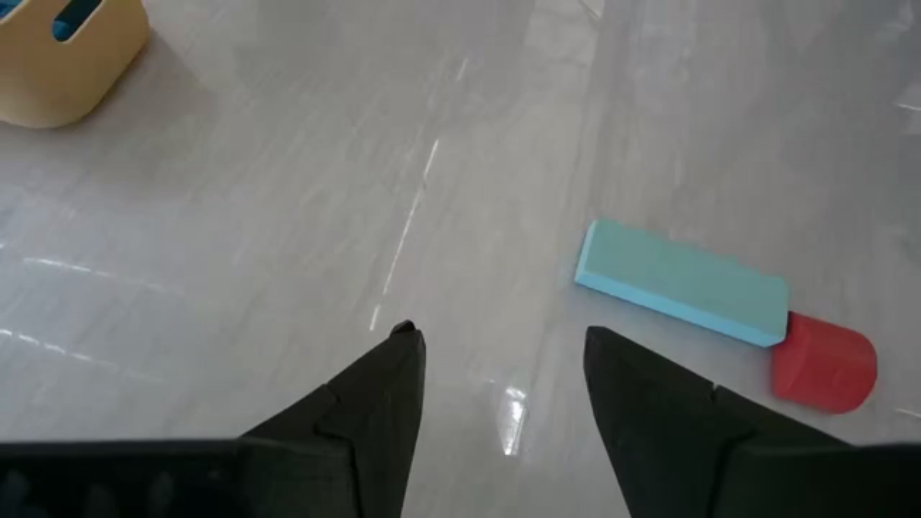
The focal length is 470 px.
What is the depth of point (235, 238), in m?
0.209
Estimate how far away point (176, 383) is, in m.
0.185
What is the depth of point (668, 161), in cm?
24.3
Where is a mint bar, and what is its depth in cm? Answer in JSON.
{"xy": [684, 282], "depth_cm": 20.1}
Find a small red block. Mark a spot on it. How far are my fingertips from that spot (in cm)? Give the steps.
Where the fingertips would meet: at (507, 344), depth ≈ 11.0 cm
Small red block: at (823, 361), depth ≈ 18.8 cm
Forward = object depth - fingertip depth = 18.8 - 11.0 = 7.8 cm
Right of the fingertips ≈ 13.6 cm
Down from the fingertips ≈ 2.1 cm
Distance = sqrt(forward^2 + right^2 + down^2) = sqrt(7.8^2 + 13.6^2 + 2.1^2) = 15.8 cm
